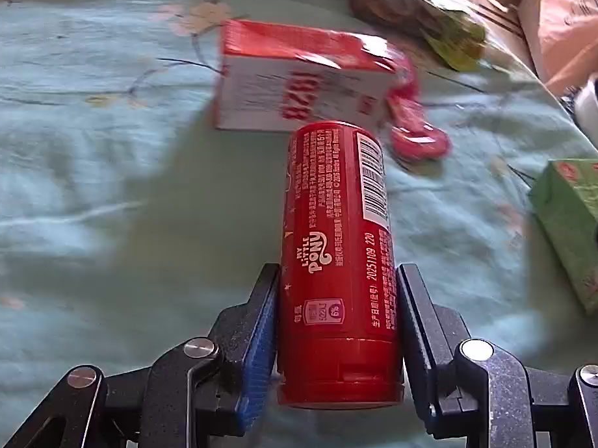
I need the actual distance from the can at [339, 354] to the teal floral cloth at [43, 202], not the on-screen one. Tell me briefly. Answer: Estimated: 14.1 centimetres.
Pick the nearer of the can and the teal floral cloth. Answer in a sentence. Answer: The can is closer.
The can: how wide? Tell me briefly. Answer: About 3.0 centimetres.
